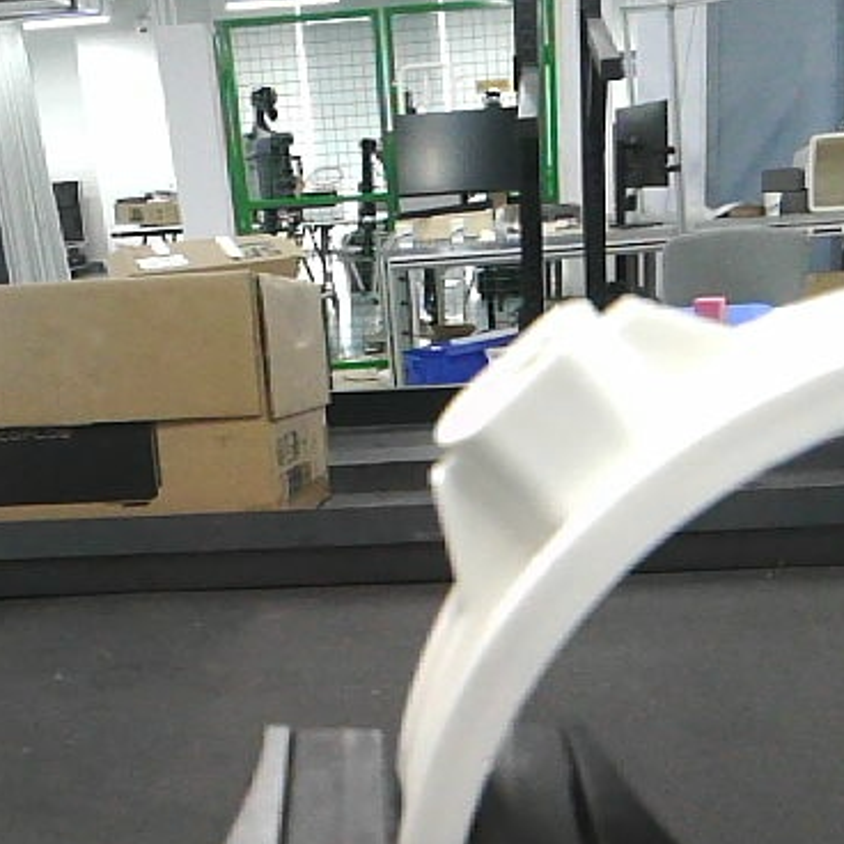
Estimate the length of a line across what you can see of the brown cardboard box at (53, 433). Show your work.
Physical span ~ 21.4 cm
Opposite edges: (44, 284), (58, 517)
Apparent span = sqrt((58 - 44)**2 + (517 - 284)**2) = 233 px
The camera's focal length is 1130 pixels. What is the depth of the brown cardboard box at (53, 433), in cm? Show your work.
Distance from the camera = focal length * physical span / apparent span = 1130 * 21.4 / 233 = 103.8 cm
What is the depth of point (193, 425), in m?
1.03
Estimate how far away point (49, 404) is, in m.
1.03
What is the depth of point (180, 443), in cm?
103.4
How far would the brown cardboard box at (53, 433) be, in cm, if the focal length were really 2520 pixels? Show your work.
Distance from the camera = focal length * physical span / apparent span = 2520 * 21.4 / 233 = 231.5 cm
